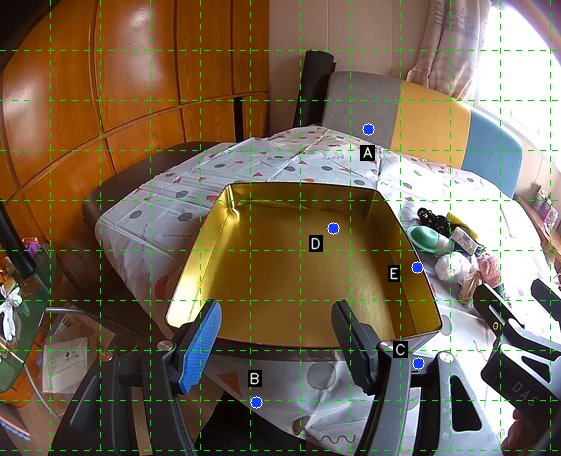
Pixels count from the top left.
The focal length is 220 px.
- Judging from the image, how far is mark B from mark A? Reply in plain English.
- Somewhere around 111.2 cm.
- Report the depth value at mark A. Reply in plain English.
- Close to 87.3 cm.
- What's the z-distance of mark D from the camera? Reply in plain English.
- Approximately 34.9 cm.
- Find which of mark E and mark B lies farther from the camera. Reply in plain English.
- Farther: mark E
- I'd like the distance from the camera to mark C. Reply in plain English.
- It's 6.4 cm away.
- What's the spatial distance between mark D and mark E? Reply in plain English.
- Somewhere around 15.8 cm.
